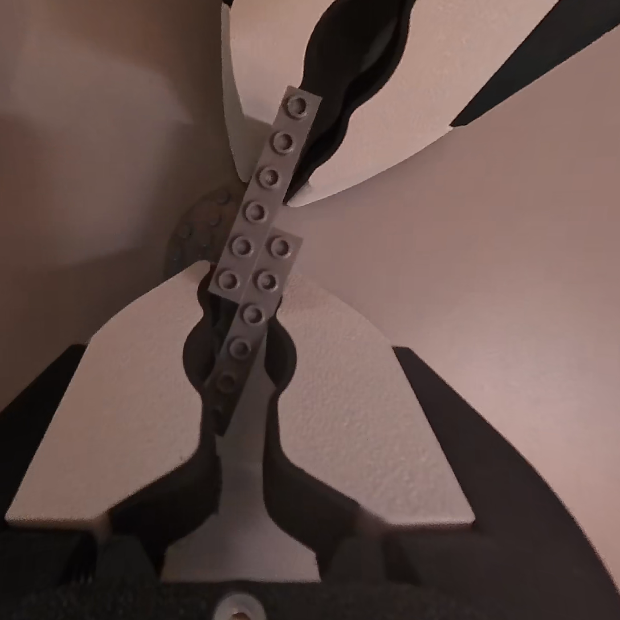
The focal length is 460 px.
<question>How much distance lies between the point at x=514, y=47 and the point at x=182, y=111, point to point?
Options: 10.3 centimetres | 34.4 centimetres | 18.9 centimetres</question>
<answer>10.3 centimetres</answer>
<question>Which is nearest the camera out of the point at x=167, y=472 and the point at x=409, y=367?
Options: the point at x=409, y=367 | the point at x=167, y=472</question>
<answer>the point at x=167, y=472</answer>
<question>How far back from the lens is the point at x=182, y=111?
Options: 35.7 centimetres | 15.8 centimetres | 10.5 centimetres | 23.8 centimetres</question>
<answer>15.8 centimetres</answer>
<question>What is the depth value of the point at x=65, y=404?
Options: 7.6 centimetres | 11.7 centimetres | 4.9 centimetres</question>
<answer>7.6 centimetres</answer>
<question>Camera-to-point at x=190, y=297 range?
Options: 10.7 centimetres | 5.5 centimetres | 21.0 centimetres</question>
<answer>10.7 centimetres</answer>
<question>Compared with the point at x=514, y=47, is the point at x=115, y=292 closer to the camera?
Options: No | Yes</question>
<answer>No</answer>
